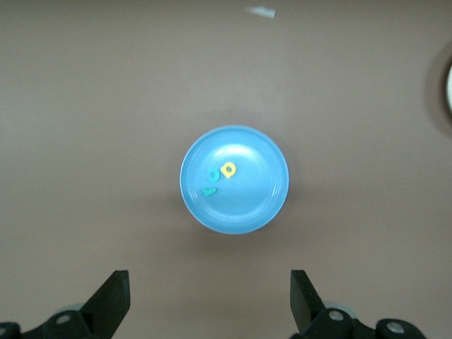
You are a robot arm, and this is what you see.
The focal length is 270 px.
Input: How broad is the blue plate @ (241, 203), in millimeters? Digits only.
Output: 195
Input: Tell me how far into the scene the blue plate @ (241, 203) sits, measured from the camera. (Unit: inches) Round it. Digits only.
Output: 20
